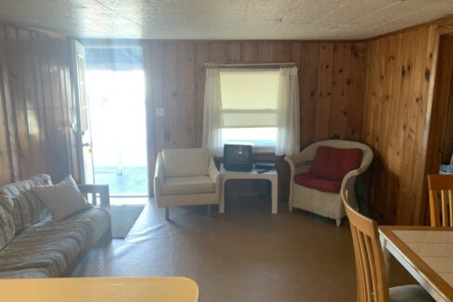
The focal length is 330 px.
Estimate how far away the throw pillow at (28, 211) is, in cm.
273.2
